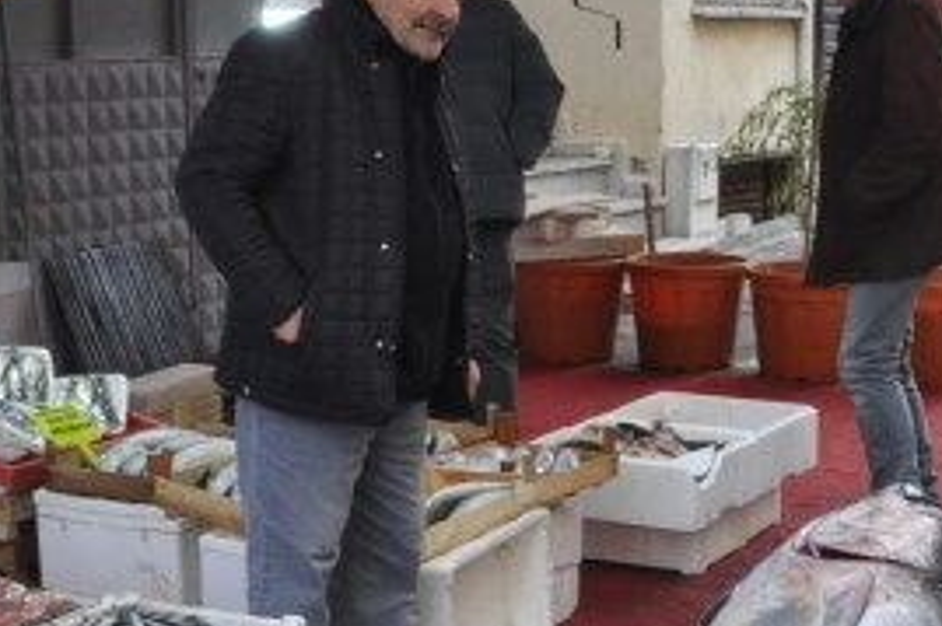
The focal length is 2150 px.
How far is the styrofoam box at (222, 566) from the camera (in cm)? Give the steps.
Opposite edges: (221, 532), (222, 611)
True size ≈ 20.6 cm
Size in the image = √((222 − 221)² + (611 − 532)²) = 79 px
Depth = focal length × true size ÷ size in the image = 2150 × 20.6 ÷ 79 = 560.6 cm
